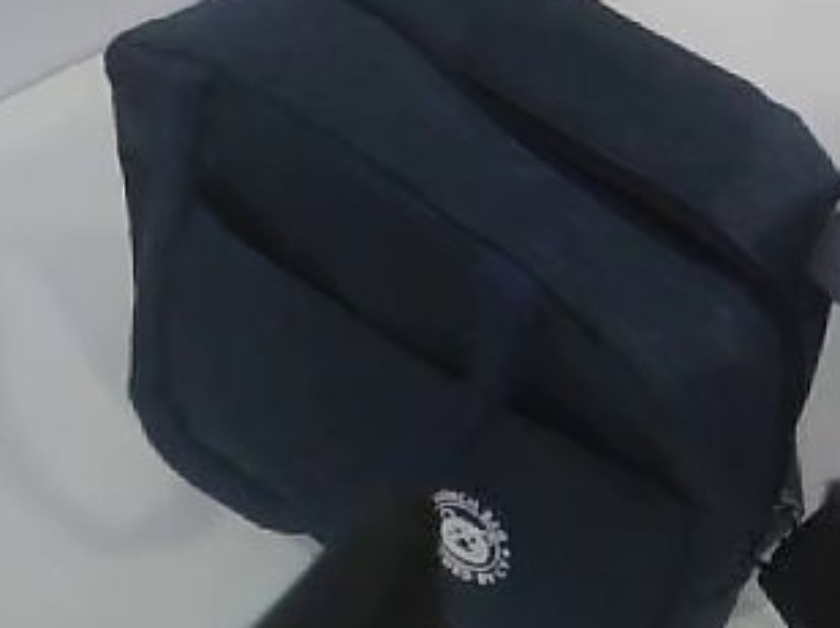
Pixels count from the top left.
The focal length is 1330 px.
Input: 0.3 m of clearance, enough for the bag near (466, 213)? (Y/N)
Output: Y.
